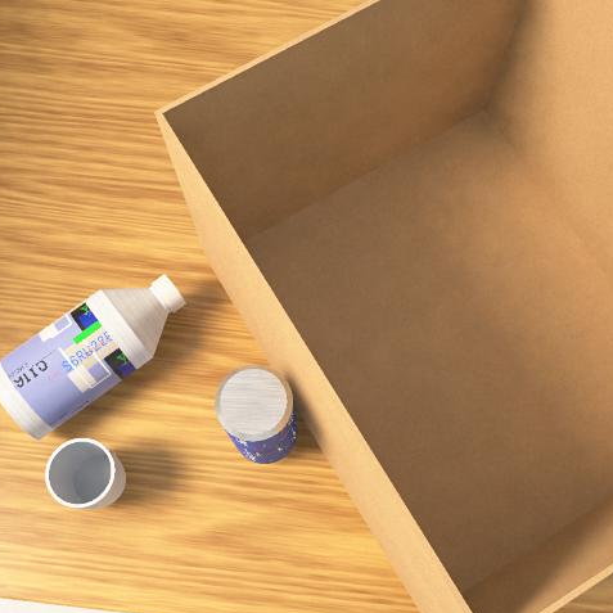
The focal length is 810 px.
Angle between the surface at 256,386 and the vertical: 90 deg
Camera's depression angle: 72 deg
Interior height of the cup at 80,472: 5.2cm
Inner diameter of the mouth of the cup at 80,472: 4.7cm
